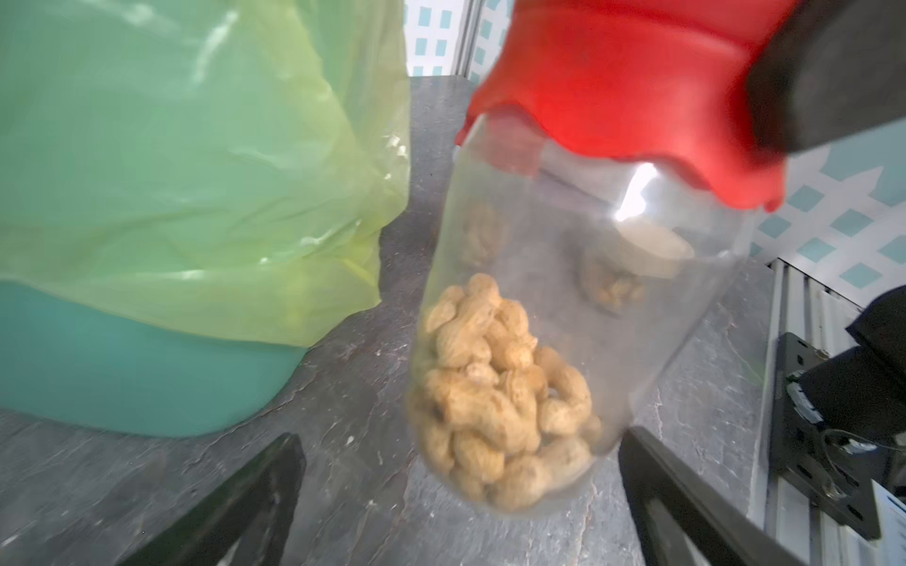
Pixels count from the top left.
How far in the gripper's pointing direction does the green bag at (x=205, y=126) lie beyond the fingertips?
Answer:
0.7 centimeters
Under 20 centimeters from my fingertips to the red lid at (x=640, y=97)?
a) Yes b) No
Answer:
a
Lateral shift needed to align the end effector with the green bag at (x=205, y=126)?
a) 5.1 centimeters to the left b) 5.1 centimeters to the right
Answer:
a
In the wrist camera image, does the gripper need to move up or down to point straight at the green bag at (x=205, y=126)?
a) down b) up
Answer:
b
